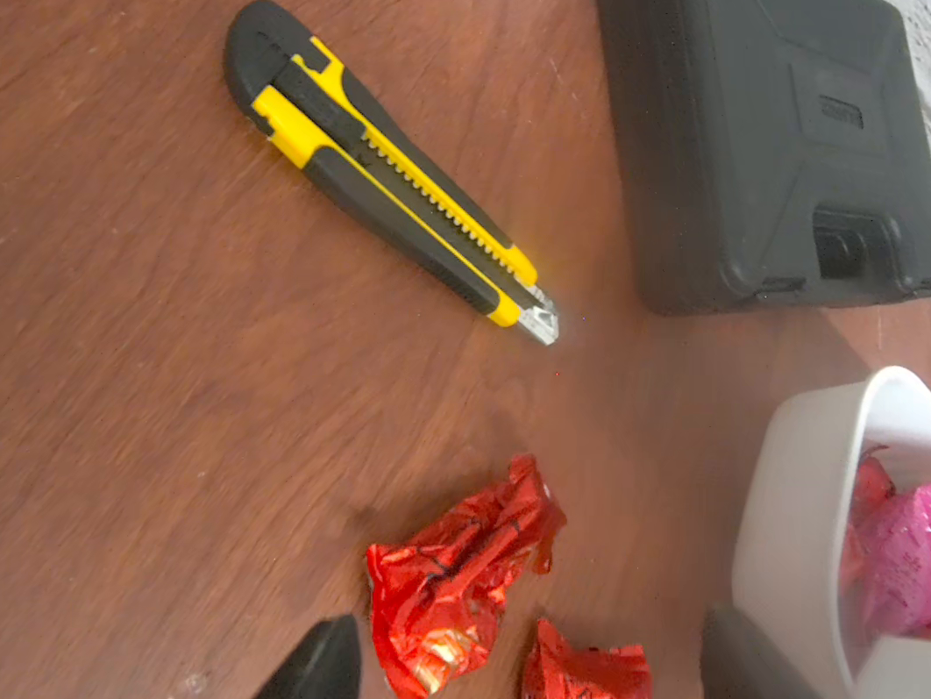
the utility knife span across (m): 0.037
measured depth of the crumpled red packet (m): 0.205
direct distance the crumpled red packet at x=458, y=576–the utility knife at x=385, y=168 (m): 0.142
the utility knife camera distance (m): 0.225
